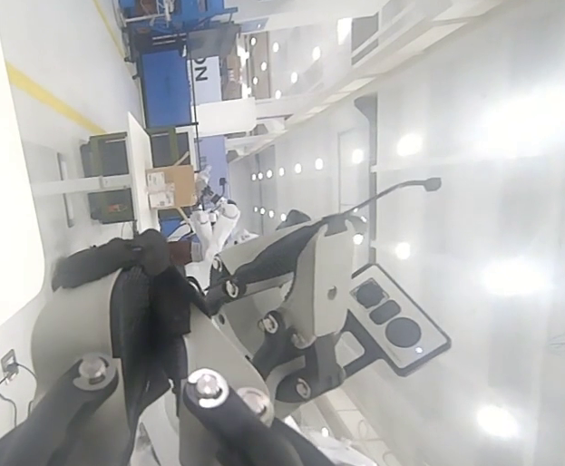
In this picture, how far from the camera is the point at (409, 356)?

257 millimeters, roughly.

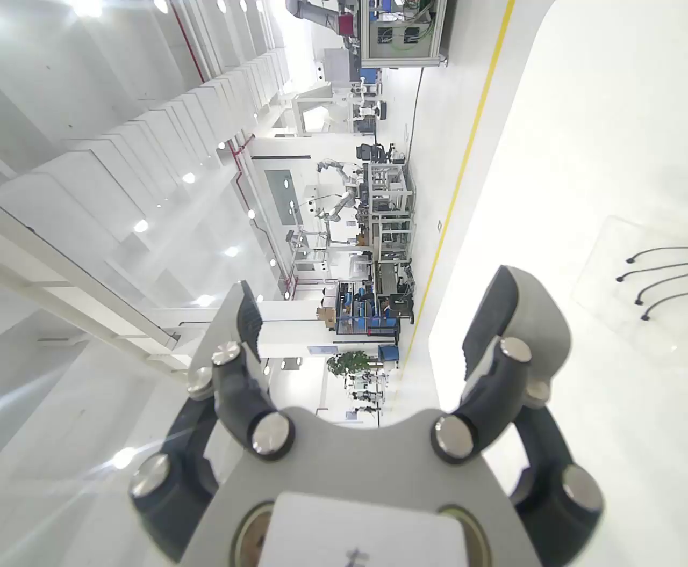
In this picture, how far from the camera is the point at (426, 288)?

3458 millimeters, roughly.

